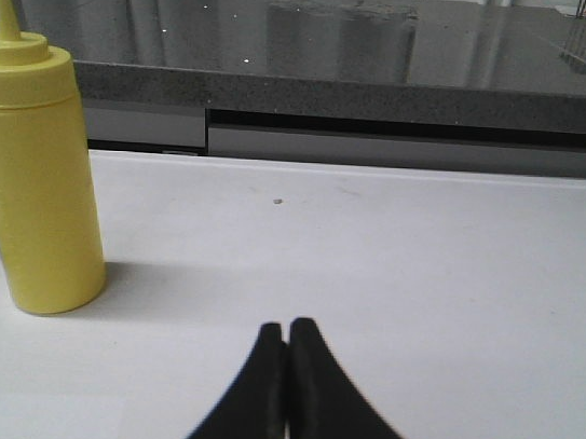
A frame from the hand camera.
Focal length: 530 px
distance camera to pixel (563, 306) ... 39.6 cm
